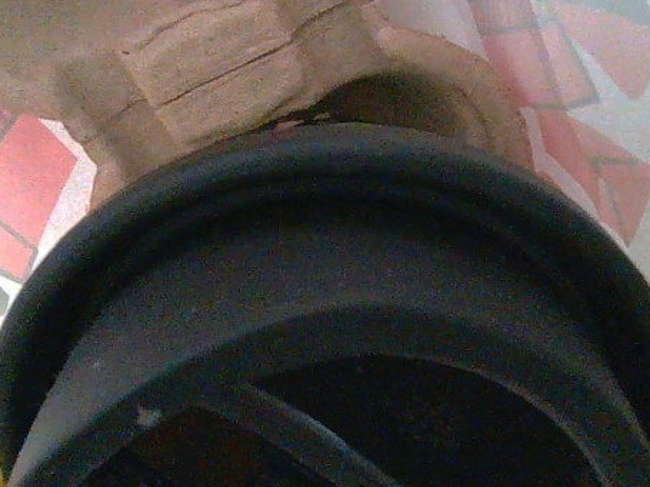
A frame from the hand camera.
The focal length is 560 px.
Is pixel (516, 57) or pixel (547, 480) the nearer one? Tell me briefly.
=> Pixel (547, 480) is nearer.
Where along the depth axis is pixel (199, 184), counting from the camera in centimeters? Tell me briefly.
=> Somewhere near 7.1 cm.
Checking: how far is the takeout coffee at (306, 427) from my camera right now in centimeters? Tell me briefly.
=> Depth: 6.9 cm.
